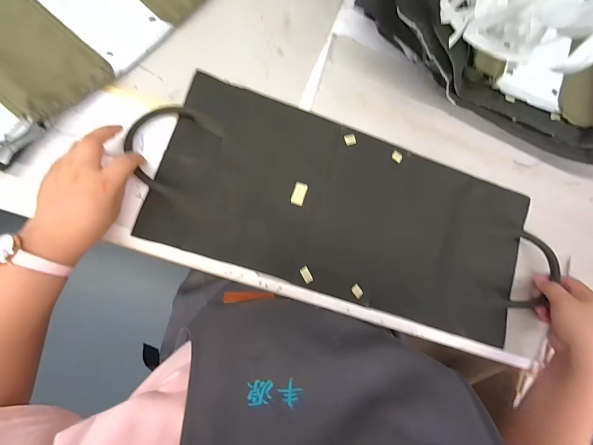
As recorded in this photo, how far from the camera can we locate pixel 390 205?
383mm

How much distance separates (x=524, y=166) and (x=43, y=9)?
0.700 metres

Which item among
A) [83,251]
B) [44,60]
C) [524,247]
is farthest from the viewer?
[524,247]

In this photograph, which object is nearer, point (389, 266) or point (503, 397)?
point (389, 266)

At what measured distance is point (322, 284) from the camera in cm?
37.0

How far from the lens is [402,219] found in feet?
1.256

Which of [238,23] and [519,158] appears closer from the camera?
[238,23]

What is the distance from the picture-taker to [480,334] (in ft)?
1.264

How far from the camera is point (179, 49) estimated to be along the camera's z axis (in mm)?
366

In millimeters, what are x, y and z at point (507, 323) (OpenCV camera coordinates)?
(309, 148, 397)

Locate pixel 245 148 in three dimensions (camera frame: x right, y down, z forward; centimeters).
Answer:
(-6.7, -9.8, 36.1)

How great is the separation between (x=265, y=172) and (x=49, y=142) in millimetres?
265

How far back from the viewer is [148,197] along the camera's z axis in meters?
0.350

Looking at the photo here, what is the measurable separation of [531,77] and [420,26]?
0.670ft

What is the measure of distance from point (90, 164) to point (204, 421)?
27.2cm

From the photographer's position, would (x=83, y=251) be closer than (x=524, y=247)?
Yes

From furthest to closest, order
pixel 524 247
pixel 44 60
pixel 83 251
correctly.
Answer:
pixel 524 247 > pixel 44 60 > pixel 83 251

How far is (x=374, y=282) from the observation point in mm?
375

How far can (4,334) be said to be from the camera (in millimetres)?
251

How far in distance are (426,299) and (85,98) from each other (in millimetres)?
516

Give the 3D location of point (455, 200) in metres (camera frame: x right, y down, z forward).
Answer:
(0.232, -0.032, 0.393)

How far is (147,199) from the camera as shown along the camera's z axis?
350 mm

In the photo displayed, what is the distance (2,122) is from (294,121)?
0.346 m
